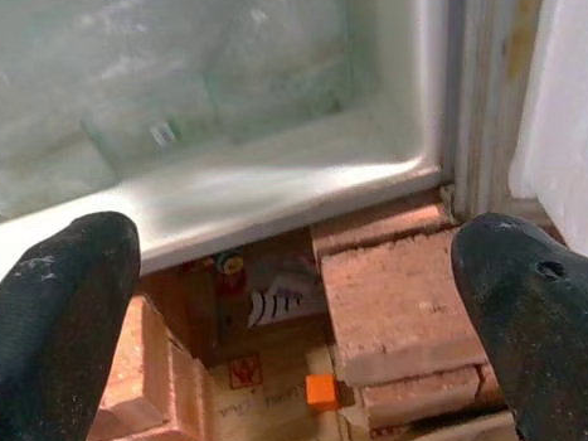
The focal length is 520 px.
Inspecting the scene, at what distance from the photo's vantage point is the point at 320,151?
16.17 inches

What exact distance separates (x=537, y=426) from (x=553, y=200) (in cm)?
22.2

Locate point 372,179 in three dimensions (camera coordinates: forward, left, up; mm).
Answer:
(391, -58, 31)

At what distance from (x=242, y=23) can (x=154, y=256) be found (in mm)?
188

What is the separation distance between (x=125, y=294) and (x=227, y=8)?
12.25 inches

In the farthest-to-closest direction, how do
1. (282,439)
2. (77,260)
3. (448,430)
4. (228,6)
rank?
(282,439) → (448,430) → (228,6) → (77,260)

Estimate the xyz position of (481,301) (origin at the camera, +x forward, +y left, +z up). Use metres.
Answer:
(0.093, -0.033, -0.014)

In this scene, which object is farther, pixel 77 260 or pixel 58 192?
pixel 58 192

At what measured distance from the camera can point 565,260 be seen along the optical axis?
0.078 meters

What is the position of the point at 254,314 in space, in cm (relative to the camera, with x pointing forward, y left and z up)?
(62.0, 4.8, -11.3)

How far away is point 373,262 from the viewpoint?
1.310ft

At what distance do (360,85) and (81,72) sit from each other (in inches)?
8.69

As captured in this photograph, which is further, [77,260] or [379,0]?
[379,0]

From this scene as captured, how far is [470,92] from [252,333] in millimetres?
400

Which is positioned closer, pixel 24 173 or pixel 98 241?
pixel 98 241

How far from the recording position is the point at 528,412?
8.1cm

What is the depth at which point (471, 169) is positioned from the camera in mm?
344

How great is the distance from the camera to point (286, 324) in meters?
0.602

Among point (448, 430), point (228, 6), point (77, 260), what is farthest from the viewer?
point (448, 430)

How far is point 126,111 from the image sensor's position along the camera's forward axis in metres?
0.403

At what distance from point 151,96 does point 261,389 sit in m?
0.334

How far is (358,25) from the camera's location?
1.288 feet

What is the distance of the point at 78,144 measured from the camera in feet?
1.352
